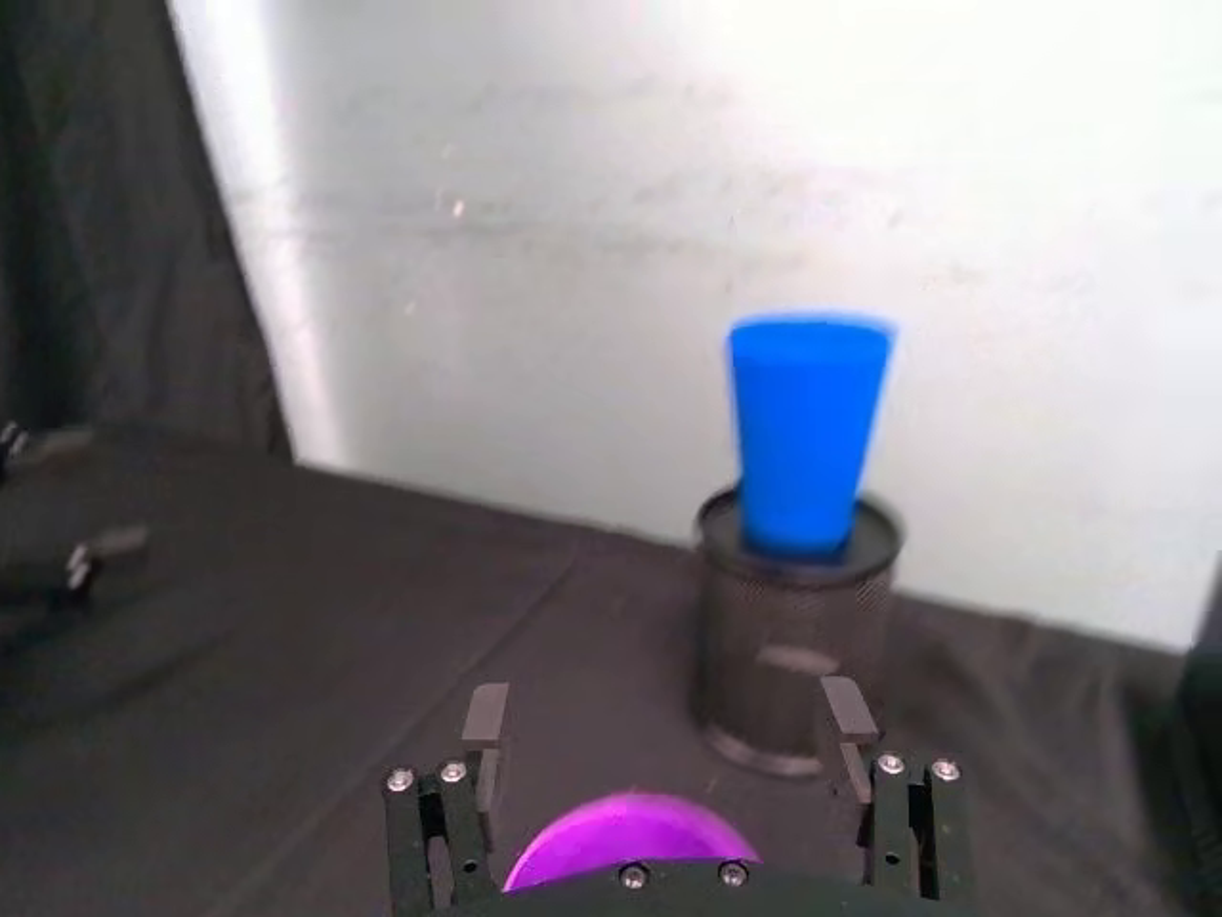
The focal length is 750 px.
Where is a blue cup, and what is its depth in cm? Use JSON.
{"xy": [808, 371], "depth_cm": 25.9}
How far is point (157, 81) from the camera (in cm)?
76.5
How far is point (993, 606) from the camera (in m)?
0.72
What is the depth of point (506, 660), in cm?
39.0
